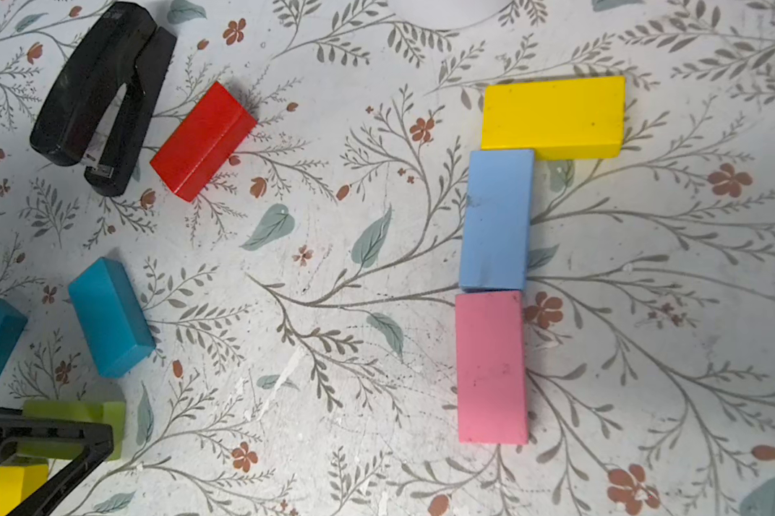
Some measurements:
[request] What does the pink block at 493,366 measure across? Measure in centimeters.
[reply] Just about 2.8 centimeters.
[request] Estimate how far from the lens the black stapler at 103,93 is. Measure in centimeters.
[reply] Around 27.7 centimeters.
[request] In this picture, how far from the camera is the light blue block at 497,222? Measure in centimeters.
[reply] Somewhere near 21.7 centimeters.
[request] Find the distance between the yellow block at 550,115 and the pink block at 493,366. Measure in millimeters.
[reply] I'd say 108 millimeters.
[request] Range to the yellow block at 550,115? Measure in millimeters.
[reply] Its depth is about 218 millimeters.
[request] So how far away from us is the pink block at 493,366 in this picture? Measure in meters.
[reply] Roughly 0.207 meters from the viewpoint.
